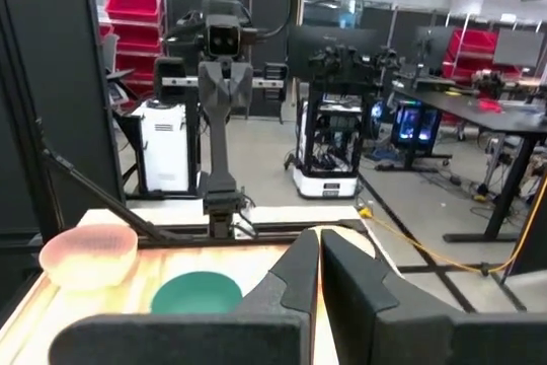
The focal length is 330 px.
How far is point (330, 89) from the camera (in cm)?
250.4
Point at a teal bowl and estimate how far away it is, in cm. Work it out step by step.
Pixel: (201, 292)
Opposite edges: (157, 293), (240, 293)
Span in the image = 240 - 157 = 83 px
True span ≈ 14.0 cm
Distance = focal length * true span / span in the image = 330 * 14.0 / 83 = 55.7 cm
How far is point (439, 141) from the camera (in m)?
4.84
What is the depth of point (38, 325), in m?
0.55
